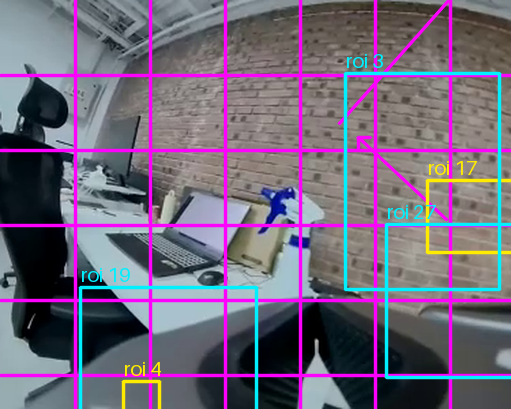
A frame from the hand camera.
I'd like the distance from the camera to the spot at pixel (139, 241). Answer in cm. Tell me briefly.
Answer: The camera is 73.6 cm from the spot at pixel (139, 241).
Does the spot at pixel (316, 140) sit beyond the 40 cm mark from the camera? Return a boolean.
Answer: True
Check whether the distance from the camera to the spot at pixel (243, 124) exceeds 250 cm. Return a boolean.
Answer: False
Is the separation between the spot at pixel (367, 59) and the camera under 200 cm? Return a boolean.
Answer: True
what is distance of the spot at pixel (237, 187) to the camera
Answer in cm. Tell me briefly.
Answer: Maybe 115.3 cm.
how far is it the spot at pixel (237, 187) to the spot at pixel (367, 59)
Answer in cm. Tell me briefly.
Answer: I get 100.6 cm.
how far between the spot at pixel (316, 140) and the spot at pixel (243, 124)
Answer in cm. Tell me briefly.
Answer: They're about 47.7 cm apart.
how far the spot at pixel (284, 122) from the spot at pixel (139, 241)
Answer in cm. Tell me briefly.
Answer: roughly 86.7 cm
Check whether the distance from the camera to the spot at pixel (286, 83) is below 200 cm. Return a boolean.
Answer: True
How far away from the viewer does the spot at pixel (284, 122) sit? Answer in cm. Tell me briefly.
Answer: The spot at pixel (284, 122) sits about 105.1 cm away.
